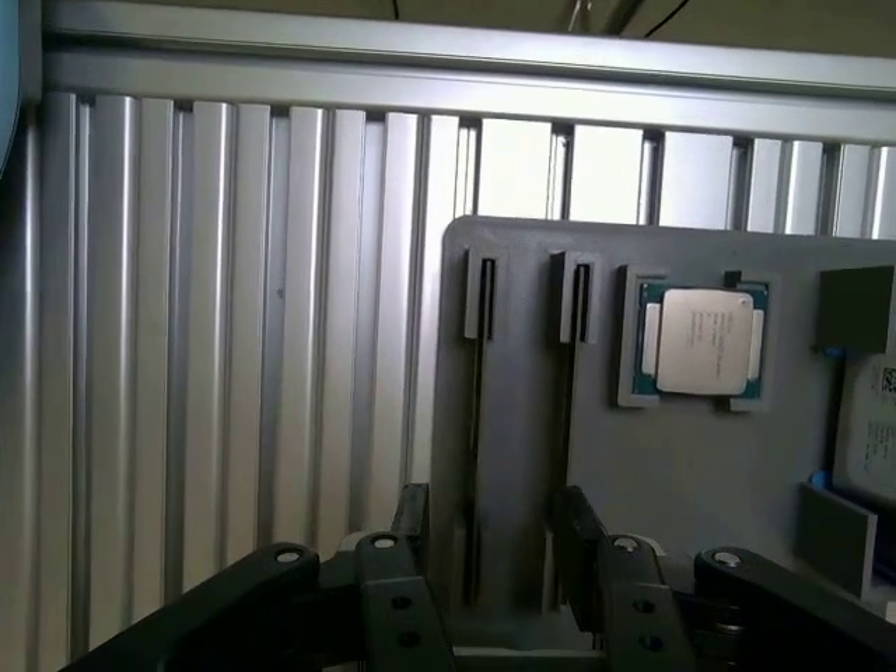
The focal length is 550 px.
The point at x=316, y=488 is 0.0 centimetres above the tabletop.
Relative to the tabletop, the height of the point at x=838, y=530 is 2.2 centimetres.
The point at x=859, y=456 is 1.8 centimetres above the tabletop.
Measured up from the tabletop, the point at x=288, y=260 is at 0.0 centimetres.
